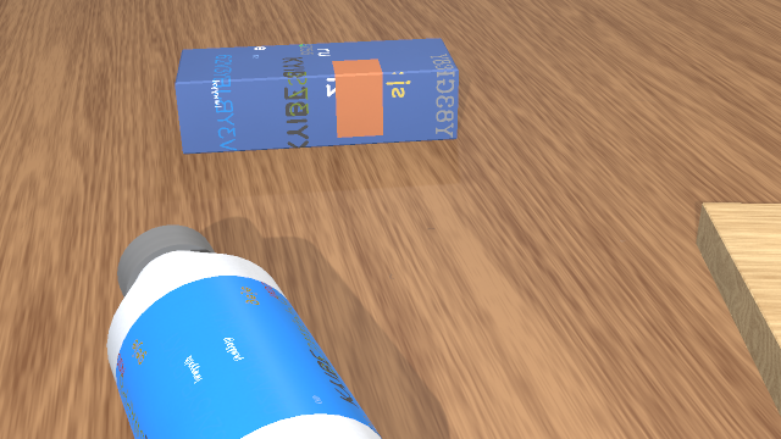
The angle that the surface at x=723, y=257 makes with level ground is 89°.
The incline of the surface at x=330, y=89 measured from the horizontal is 90°.
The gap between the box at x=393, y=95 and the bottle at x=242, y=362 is 136 mm.
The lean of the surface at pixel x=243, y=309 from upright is 77°.
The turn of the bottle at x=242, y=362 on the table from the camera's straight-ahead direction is 25°.
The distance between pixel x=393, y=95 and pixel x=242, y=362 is 236 mm.
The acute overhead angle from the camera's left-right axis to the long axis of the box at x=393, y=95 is 7°.
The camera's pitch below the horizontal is 28°.
